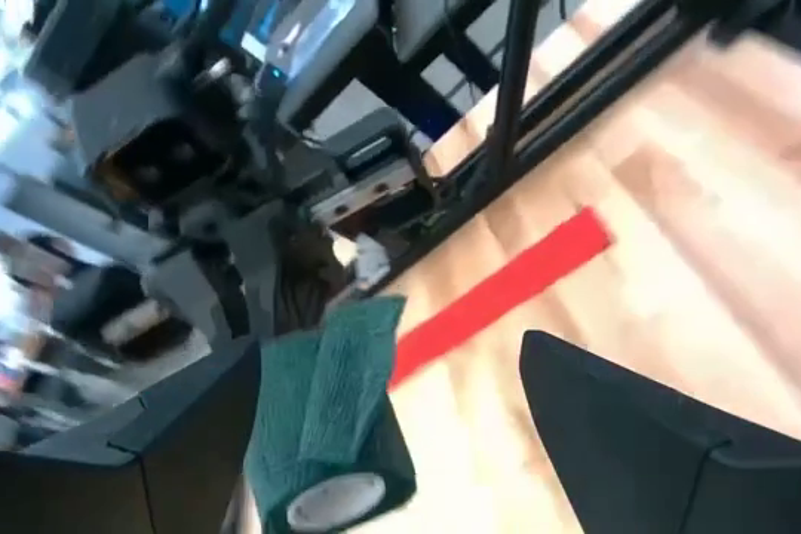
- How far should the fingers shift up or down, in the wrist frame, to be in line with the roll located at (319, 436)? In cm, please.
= down by 3.7
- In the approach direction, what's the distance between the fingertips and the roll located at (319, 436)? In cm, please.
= 1.8
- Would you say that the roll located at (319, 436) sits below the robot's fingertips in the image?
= yes
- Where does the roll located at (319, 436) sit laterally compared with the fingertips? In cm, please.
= left by 2.0
